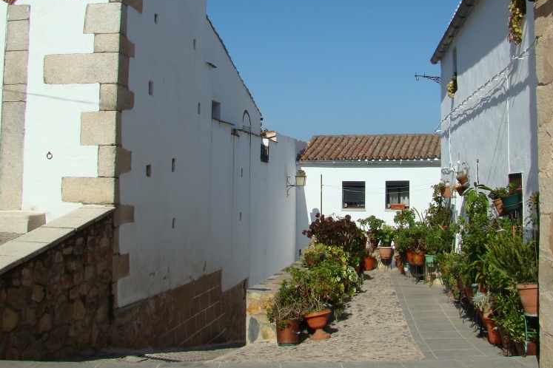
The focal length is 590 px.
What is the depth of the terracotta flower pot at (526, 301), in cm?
538.7
